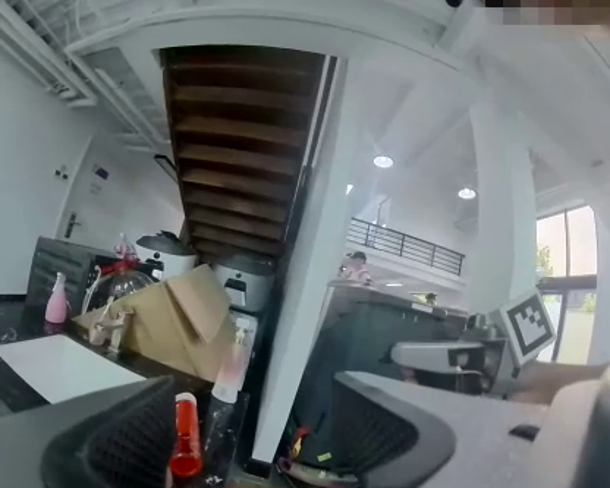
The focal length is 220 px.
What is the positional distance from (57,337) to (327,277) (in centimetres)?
108.6

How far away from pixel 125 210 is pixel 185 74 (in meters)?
2.55

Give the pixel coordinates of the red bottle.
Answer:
[185,434]

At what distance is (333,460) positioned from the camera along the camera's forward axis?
2.512 ft

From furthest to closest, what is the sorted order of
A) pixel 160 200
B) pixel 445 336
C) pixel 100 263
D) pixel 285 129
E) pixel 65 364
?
pixel 160 200, pixel 285 129, pixel 445 336, pixel 100 263, pixel 65 364

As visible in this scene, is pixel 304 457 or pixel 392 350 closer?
pixel 392 350

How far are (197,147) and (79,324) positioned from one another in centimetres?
192.2

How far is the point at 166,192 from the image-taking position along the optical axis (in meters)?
3.97

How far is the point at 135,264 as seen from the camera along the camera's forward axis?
96.5 cm

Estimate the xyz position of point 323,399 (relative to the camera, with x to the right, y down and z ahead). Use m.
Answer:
(0.116, 0.727, 0.907)

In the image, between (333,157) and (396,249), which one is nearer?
(333,157)

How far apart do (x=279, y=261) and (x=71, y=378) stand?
8.376 ft

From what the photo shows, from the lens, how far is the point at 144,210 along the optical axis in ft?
10.98

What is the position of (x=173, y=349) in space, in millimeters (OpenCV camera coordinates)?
(-440, 362, 611)

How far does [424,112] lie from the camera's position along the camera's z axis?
179.4 centimetres

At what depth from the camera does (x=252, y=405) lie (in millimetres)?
1258

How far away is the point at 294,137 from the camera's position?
1847 millimetres

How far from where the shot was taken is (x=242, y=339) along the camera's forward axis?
58.5 centimetres
